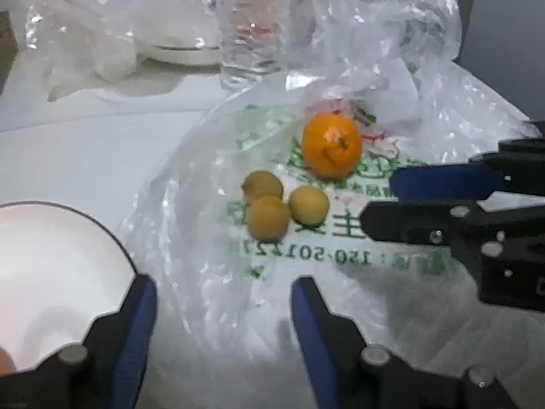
What's the grasp width for the yellow-green fruit seen at <268, 214>?
(A) 79 millimetres
(B) 14 millimetres
(C) 25 millimetres
(D) 44 millimetres
(C)
Which is farther from the spot the photo was taken from, the yellow-green fruit seen at <268, 214> or the printed plastic bag seen at <228, 389>?
(A) the printed plastic bag
(B) the yellow-green fruit
(B)
how far is it the printed plastic bag seen at <228, 389> to the yellow-green fruit seen at <268, 214>
(A) 98 millimetres
(B) 171 millimetres
(A)
what's the real distance the orange seen at <331, 144> to the white plate seen at <43, 266>
(A) 92 millimetres
(B) 198 millimetres
(B)
